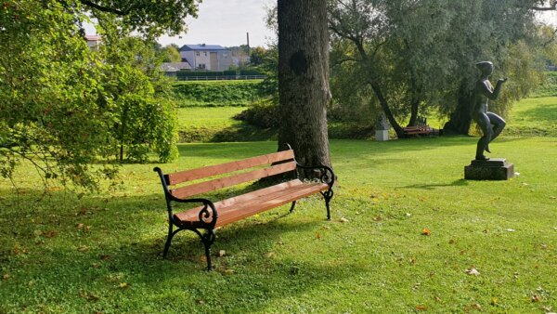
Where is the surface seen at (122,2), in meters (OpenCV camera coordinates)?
(-3.94, -3.89, 12.86)

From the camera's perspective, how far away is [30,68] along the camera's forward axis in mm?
5031

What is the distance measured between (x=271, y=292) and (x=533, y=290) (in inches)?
99.4

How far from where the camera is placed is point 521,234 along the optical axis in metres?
6.80

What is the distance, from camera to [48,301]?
436cm

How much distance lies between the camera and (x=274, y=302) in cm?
454

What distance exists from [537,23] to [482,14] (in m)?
4.39

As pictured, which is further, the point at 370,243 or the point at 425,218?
the point at 425,218

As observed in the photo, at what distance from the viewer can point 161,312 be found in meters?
4.27

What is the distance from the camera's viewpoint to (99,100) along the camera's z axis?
6.15 metres

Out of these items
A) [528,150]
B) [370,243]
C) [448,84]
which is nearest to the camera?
[370,243]

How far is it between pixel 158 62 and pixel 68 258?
1628cm

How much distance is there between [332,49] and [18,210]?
22.6 meters

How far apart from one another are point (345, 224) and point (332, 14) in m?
20.6

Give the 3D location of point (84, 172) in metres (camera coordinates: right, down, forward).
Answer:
(-2.26, 0.18, 5.96)

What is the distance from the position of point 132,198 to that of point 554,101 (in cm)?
4305

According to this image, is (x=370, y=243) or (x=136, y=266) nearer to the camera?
(x=136, y=266)

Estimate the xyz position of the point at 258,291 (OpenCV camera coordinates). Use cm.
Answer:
(-19, 125, 477)

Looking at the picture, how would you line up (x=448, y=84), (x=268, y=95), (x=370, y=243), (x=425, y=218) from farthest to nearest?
(x=268, y=95), (x=448, y=84), (x=425, y=218), (x=370, y=243)

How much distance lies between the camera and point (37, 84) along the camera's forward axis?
5203 mm

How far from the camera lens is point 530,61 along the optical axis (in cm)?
2686

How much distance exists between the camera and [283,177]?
360 inches
